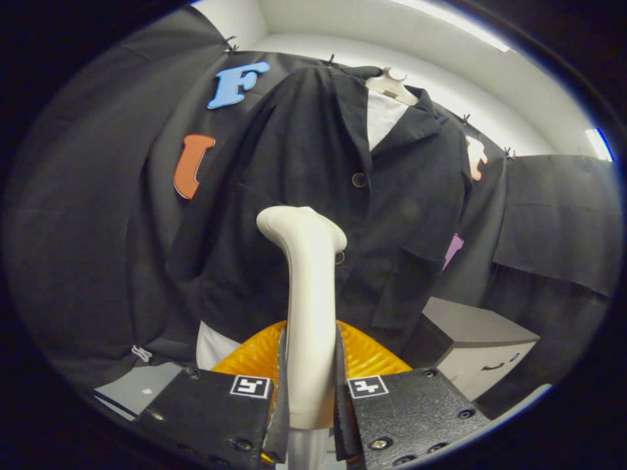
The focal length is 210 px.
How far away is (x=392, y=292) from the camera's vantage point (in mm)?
278

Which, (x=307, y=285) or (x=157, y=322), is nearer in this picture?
(x=307, y=285)

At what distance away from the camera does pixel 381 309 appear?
27.6cm

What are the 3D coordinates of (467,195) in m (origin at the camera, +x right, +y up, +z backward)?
(0.305, 0.091, -0.325)

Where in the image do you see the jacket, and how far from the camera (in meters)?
(309, 170), 0.262 meters

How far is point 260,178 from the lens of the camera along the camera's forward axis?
0.822ft

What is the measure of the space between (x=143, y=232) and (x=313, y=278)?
2.972ft

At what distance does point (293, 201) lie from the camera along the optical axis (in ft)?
0.828

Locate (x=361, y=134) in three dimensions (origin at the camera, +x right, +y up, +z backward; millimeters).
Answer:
(71, 172, -273)

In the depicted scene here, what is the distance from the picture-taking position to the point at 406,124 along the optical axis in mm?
280

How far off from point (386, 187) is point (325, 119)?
0.150 m

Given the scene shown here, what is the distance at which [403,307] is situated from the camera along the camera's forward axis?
0.283 meters

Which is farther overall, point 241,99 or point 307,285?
point 241,99

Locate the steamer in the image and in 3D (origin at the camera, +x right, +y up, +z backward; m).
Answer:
[309,288], at (-0.003, -0.036, -0.119)

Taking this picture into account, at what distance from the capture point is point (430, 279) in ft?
0.935

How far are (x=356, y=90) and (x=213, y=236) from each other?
36.3 centimetres

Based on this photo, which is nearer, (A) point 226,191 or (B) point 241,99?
(A) point 226,191

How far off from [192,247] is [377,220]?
0.258 meters

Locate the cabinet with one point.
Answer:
[479, 346]

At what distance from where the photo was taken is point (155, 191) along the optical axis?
2.097 feet
